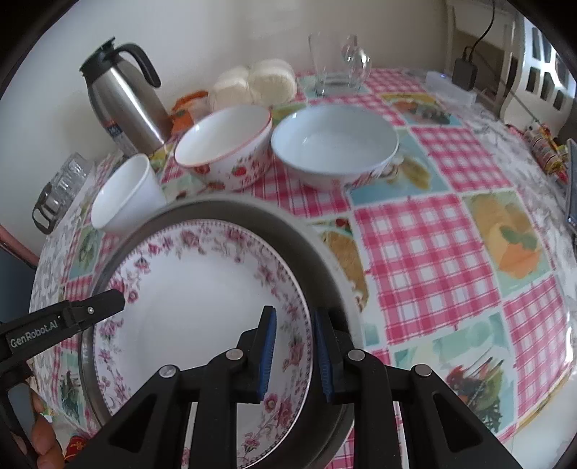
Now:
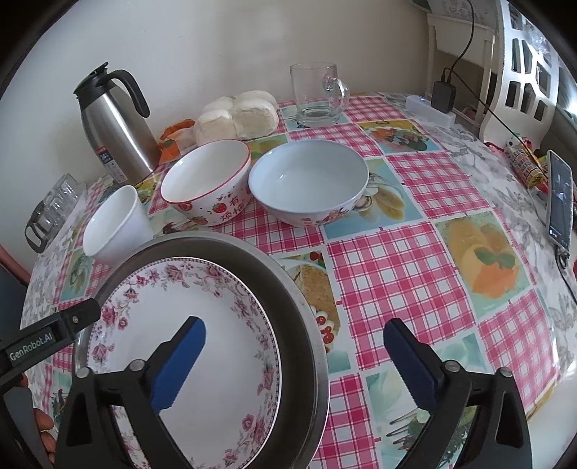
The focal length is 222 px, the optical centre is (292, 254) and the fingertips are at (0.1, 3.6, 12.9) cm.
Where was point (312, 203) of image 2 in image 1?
[341, 165]
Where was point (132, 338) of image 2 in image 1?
[143, 312]
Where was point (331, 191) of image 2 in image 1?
[359, 155]
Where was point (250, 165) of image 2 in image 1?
[272, 127]
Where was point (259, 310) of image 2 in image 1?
[288, 275]
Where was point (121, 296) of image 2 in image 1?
[132, 267]
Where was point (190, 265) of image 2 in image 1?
[208, 229]
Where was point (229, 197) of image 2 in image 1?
[250, 160]
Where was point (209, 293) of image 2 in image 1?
[228, 259]
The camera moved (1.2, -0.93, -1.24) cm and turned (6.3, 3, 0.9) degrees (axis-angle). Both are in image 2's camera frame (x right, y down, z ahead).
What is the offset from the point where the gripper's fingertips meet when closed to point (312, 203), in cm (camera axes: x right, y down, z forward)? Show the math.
In image 1: (341, 165)
Lens distortion: too large to triangulate
Estimated depth ≈ 21.0 cm
Right of the camera = (x − centre x) × depth / focal length = (312 − 292) × 21.0 / 222 = 1.9 cm
Down from the camera = (y − centre y) × depth / focal length = (203 − 254) × 21.0 / 222 = -4.8 cm
Offset = (right, down, depth) − fingertips = (1.9, -4.8, 21.0) − (0.1, 3.6, 12.9) = (1.8, -8.4, 8.1) cm
Would closing now pinch that exact spot? no
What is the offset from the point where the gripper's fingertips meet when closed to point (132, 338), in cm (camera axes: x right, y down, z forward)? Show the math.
In image 1: (143, 312)
Lens distortion: too large to triangulate
Estimated depth ≈ 15.0 cm
Right of the camera ≈ -14.3 cm
Down from the camera ≈ 7.6 cm
Offset = (right, down, depth) − fingertips = (-14.3, 7.6, 15.0) − (0.1, 3.6, 12.9) = (-14.4, 4.0, 2.1) cm
Would closing now pinch that exact spot? no
